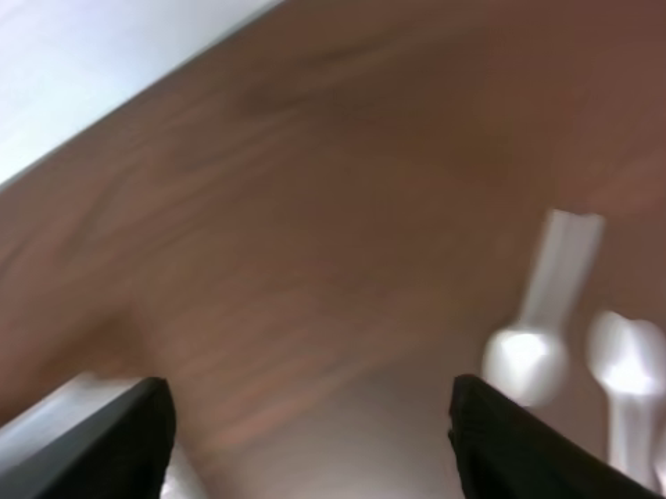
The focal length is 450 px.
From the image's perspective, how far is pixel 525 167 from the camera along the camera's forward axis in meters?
0.401

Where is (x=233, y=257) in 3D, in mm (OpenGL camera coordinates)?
(-93, -7, -414)

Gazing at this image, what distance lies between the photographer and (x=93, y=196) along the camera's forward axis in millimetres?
437

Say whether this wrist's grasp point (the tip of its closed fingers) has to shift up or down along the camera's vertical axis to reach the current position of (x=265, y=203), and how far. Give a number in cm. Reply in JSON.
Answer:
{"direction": "up", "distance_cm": 7.8}

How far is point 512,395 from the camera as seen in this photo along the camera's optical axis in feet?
1.220

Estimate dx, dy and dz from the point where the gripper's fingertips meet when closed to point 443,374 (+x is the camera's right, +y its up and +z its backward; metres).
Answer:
(0.097, -0.070, -0.286)

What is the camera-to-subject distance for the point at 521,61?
41.7cm

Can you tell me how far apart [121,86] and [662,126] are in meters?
0.490

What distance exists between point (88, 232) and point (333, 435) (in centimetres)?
30.4

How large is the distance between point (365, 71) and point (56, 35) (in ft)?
0.870

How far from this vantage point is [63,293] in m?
0.424

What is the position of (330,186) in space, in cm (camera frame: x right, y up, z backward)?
(-0.3, 5.8, -41.5)

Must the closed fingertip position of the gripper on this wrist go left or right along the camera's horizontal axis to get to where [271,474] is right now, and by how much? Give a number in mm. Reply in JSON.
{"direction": "left", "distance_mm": 47}

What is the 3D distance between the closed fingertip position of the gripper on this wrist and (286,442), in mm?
319

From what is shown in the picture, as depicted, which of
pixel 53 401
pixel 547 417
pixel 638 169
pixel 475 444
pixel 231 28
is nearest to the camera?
pixel 475 444

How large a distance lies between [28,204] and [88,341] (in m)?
0.160

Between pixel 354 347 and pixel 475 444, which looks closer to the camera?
pixel 475 444

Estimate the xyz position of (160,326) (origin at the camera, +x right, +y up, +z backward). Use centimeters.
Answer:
(-16.1, -7.2, -40.9)

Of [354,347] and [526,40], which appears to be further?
[526,40]

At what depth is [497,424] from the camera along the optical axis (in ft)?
0.246

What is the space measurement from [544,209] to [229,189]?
0.922ft

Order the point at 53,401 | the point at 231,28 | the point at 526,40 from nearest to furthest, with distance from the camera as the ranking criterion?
the point at 53,401, the point at 526,40, the point at 231,28

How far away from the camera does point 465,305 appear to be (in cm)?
38.8

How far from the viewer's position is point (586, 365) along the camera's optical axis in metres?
0.372

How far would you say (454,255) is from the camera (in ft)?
1.296

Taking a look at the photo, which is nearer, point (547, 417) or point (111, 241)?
point (547, 417)

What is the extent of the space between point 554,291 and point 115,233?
40.1 centimetres
